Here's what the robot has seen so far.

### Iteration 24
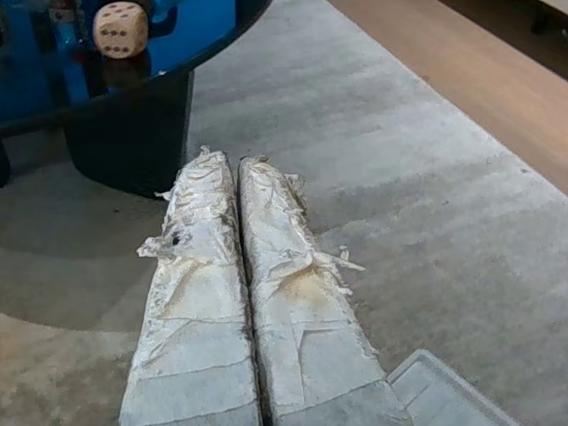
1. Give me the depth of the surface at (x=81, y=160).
1060 mm

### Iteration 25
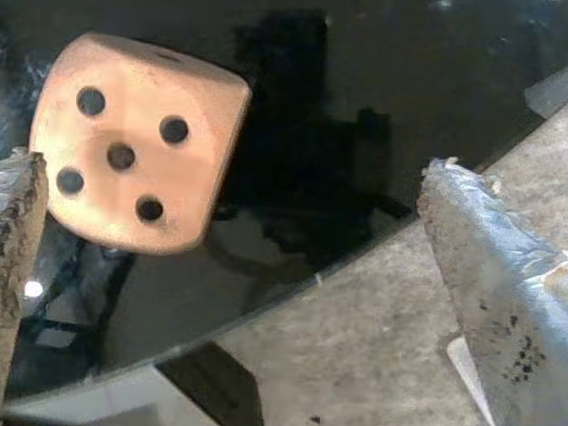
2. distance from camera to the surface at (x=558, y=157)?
602 mm
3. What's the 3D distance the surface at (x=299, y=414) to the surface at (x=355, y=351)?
107 mm
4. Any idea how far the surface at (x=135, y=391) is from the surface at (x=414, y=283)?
346 mm

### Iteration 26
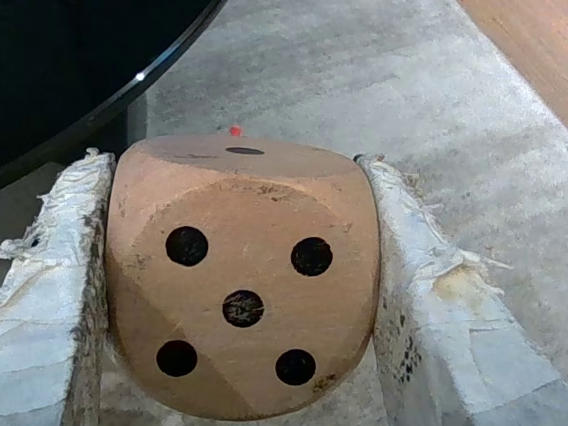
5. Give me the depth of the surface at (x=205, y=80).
928 mm
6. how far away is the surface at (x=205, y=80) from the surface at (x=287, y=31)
184 mm
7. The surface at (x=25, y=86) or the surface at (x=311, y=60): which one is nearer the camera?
the surface at (x=25, y=86)
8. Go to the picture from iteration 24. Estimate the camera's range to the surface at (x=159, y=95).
857 mm

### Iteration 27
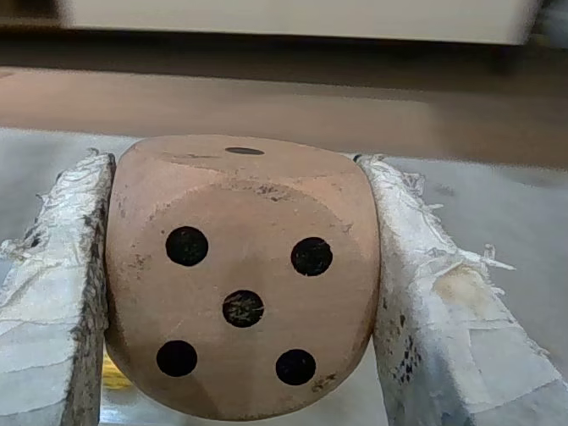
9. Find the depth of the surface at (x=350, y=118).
1373 mm
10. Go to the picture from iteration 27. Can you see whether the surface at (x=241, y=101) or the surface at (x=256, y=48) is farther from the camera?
the surface at (x=256, y=48)

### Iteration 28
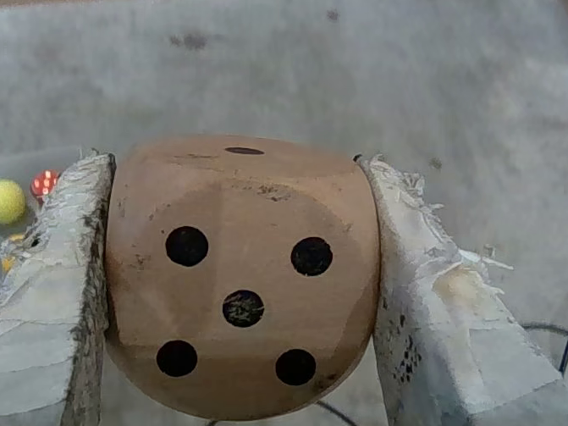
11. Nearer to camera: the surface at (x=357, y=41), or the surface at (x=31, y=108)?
the surface at (x=31, y=108)

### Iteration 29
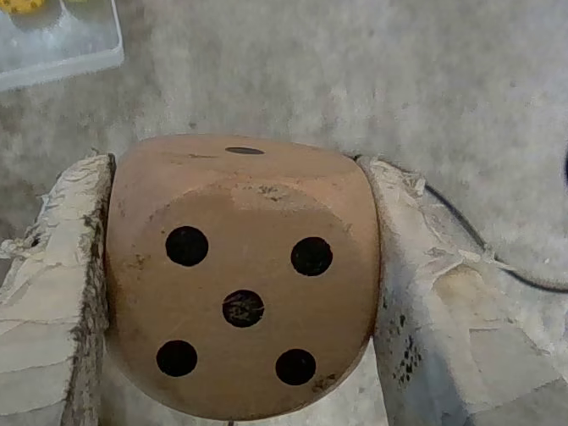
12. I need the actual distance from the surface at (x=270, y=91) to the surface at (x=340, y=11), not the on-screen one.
114 mm
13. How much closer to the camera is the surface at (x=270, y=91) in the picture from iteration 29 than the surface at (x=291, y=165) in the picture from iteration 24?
542 mm
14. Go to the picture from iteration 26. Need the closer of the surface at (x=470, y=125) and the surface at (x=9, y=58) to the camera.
the surface at (x=9, y=58)
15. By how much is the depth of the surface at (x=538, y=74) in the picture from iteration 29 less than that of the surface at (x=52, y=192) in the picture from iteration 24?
413 mm
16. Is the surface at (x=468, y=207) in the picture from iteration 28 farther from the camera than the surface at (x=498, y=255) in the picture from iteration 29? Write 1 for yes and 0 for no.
1
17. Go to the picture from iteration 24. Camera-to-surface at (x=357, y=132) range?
1233 mm
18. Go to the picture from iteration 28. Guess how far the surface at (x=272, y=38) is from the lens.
1057 mm
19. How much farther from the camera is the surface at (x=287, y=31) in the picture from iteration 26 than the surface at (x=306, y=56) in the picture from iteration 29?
397 mm
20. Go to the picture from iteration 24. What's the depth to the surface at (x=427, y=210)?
1067 mm
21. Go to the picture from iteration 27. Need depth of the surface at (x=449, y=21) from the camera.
1420 mm
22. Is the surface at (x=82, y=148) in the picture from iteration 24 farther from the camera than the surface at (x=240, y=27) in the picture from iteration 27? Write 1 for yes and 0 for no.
0
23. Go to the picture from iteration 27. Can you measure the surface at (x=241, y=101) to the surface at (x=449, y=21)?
541 mm
